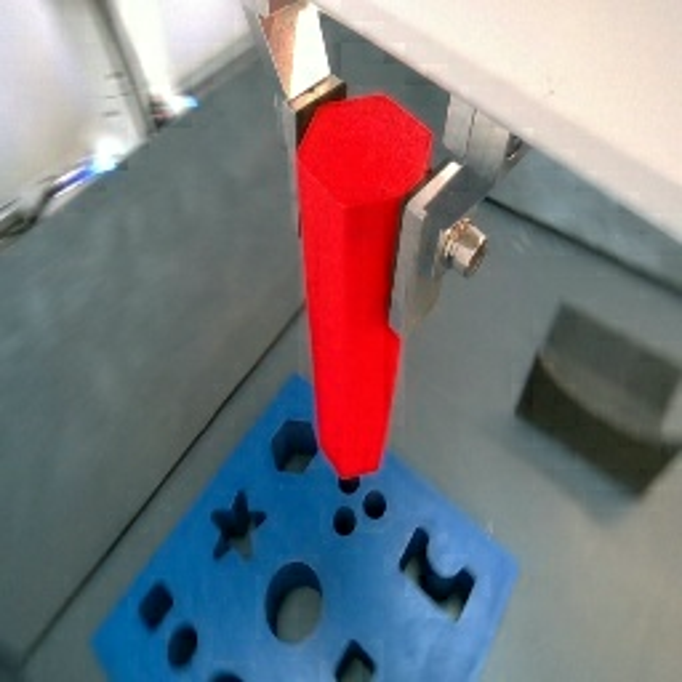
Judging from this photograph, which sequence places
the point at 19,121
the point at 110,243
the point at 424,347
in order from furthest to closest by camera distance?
1. the point at 19,121
2. the point at 424,347
3. the point at 110,243

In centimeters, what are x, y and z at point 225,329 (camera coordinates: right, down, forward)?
(-11.7, -1.2, 45.3)

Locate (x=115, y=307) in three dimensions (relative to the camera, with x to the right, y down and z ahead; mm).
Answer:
(-206, -26, 393)

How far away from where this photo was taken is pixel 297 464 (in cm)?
41.2

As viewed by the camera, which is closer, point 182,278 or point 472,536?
point 472,536

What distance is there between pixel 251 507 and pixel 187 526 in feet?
0.175

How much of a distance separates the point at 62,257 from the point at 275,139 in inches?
9.78

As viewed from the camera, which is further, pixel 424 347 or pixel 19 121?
pixel 19 121

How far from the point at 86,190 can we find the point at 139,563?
0.262m

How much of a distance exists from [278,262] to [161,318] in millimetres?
142

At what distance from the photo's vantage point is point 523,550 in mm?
360

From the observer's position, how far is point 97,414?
0.379m

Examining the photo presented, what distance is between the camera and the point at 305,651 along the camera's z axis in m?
0.290

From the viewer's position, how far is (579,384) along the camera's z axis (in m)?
0.428

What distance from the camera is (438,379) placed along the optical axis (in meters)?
0.451

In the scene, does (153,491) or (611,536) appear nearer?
(611,536)

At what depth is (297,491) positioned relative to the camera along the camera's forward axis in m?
0.348

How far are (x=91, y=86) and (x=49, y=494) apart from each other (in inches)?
14.72

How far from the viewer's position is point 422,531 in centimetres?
32.9

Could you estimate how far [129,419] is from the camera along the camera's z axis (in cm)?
39.5

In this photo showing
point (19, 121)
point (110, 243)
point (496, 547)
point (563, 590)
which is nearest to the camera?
point (496, 547)

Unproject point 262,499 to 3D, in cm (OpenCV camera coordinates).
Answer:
(-5.9, 9.7, 34.7)

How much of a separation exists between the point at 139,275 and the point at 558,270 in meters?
0.483
